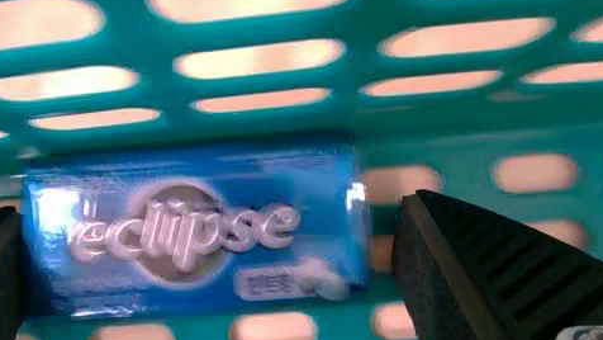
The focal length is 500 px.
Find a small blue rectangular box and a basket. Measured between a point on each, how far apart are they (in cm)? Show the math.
Small blue rectangular box: at (218, 227), depth ≈ 10.8 cm
Basket: at (460, 18), depth ≈ 7.1 cm
Offset across the image ≈ 5.1 cm
Depth offset = 10.8 - 7.1 = 3.7 cm
Straight-line distance = sqrt(offset across the image^2 + depth offset^2) = sqrt(5.1^2 + 3.7^2) = 6.3 cm
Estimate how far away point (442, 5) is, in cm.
6.8
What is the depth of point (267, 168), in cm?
10.9
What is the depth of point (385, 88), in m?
0.095
